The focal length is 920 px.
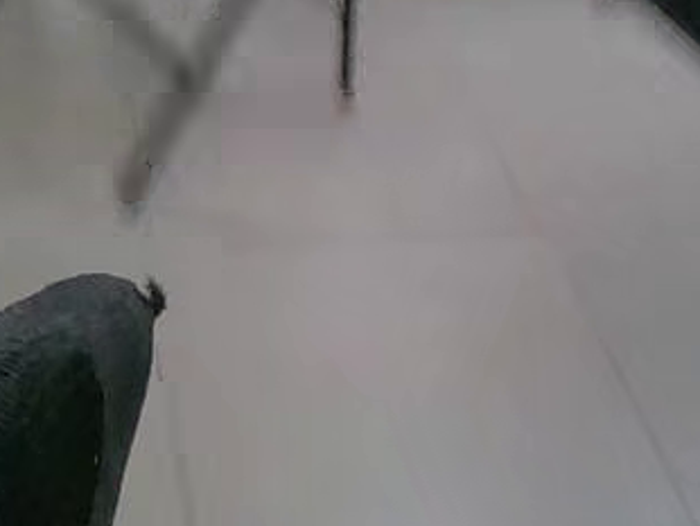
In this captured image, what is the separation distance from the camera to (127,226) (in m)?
1.14

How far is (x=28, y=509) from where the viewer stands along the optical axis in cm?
7.4

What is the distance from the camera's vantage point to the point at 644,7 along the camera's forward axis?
547mm

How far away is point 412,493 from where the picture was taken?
0.98m
